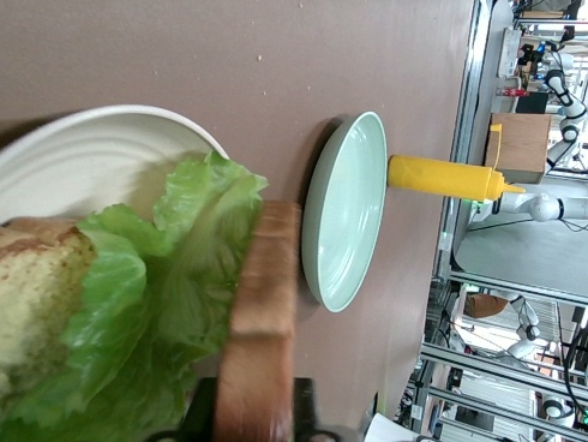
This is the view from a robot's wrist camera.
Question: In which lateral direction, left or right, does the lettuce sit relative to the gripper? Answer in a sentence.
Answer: The lettuce lies to the gripper's left.

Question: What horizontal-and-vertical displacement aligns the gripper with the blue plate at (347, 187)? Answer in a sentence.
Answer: Lining up the fingers on the blue plate means moving them 74 mm to the right and 76 mm up.

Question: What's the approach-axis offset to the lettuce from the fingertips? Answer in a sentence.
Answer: Moving straight along its axis, the tool tip reaches the level of the lettuce after 38 mm.

